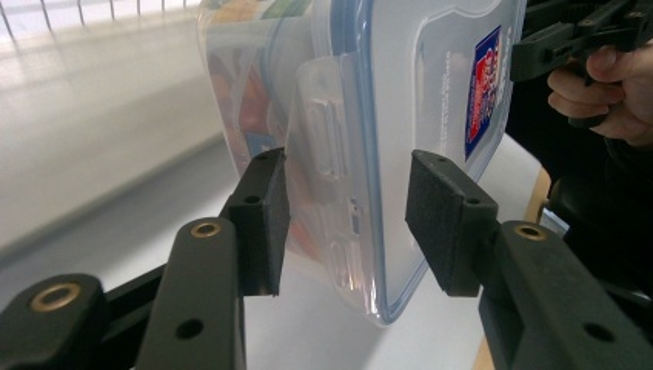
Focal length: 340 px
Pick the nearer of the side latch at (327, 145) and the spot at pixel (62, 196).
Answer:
side latch at (327, 145)
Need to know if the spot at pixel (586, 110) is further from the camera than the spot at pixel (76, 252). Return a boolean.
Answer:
true
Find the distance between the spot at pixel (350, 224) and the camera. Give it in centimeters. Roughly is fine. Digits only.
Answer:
13
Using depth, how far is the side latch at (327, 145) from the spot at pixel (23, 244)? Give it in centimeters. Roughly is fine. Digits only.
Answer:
18
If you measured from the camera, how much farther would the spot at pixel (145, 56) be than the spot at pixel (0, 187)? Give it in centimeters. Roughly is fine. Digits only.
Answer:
10
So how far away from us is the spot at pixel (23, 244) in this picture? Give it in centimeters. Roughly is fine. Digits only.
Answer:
18
